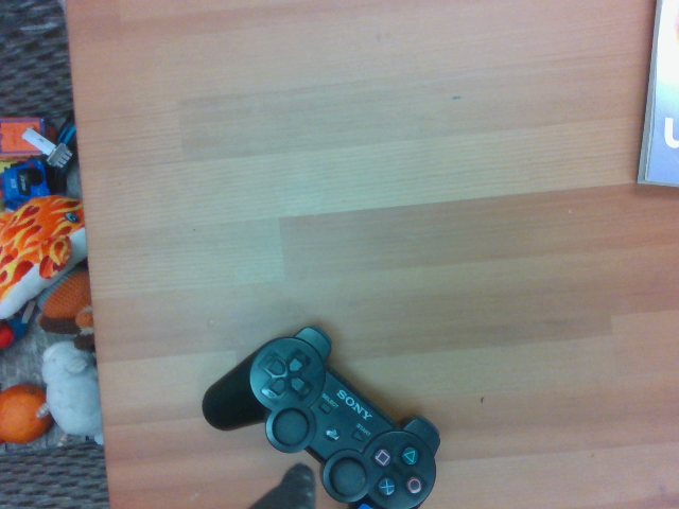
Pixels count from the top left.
[INFO] depth reading for pixel (x=475, y=485): 435 millimeters
[INFO] camera range to pixel (x=410, y=75): 444 millimeters
[INFO] camera-to-pixel (x=159, y=270) distance: 442 millimeters
[INFO] pixel (x=627, y=425) distance to camera: 434 millimeters
[INFO] pixel (x=438, y=339) observed depth: 438 millimeters
[INFO] pixel (x=587, y=479) depth (from camera): 434 millimeters
[INFO] pixel (x=435, y=389) z distance from camera: 437 millimeters
